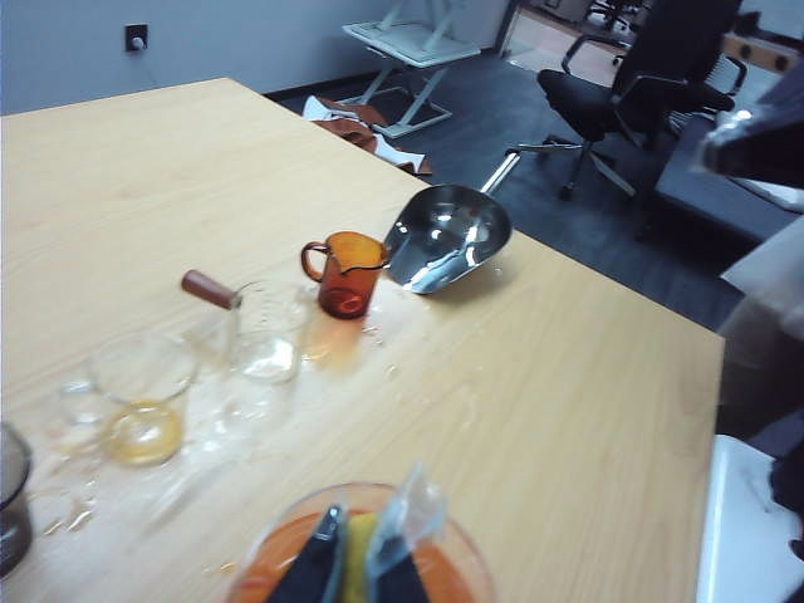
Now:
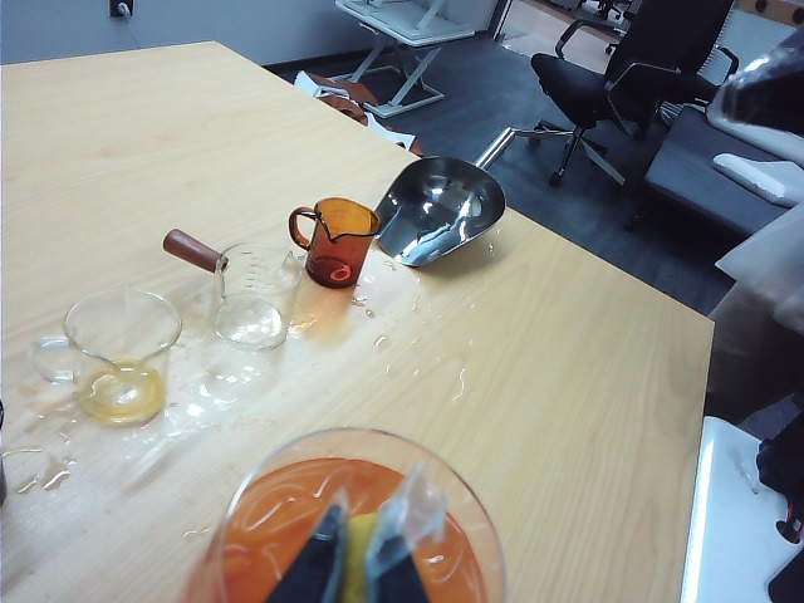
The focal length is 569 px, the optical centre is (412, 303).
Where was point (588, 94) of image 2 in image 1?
[595, 109]
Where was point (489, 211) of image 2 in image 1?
[496, 236]
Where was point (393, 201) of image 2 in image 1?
[402, 229]
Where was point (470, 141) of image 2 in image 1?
[479, 158]
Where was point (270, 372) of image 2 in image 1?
[284, 406]
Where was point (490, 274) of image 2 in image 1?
[498, 299]
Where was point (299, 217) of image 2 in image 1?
[310, 252]
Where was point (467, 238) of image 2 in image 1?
[476, 263]
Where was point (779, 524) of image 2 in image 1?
[792, 543]
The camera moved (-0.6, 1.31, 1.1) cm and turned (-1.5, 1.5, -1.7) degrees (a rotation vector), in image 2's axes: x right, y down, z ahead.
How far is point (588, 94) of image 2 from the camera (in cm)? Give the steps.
Match in image 1: (595, 109)
Lens distortion: small
Corrected for the turn = (595, 109) rotated by (1.5, -1.5, 1.7) degrees = (586, 99)
Shift in y = 99 - 94 = 5 px, too small to triangulate
Depth by eye ≈ 252.5 cm
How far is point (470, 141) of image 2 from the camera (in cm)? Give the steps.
Match in image 1: (479, 158)
Lens distortion: small
Corrected for the turn = (479, 158) rotated by (1.5, -1.5, 1.7) degrees = (469, 144)
Shift in y = 144 - 141 = 3 px, too small to triangulate
Depth by eye ≈ 283.3 cm
